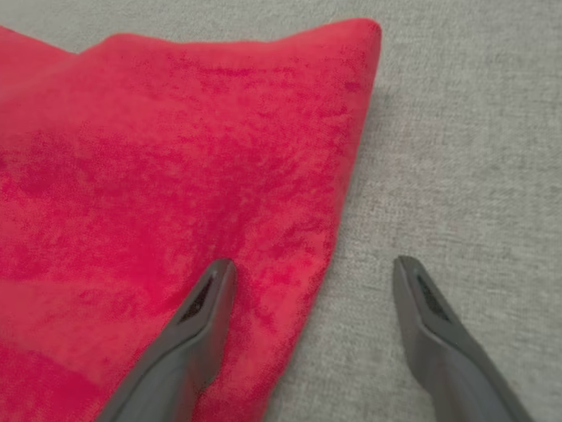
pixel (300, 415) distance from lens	95 mm.
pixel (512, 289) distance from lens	95 mm.
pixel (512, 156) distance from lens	117 mm.
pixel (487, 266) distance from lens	100 mm.
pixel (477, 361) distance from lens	70 mm.
